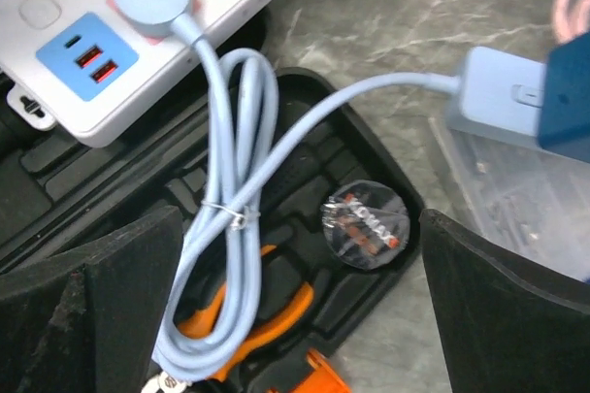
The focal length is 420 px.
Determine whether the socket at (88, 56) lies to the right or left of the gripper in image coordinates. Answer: Left
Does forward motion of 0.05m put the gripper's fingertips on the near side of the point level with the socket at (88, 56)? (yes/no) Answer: Yes
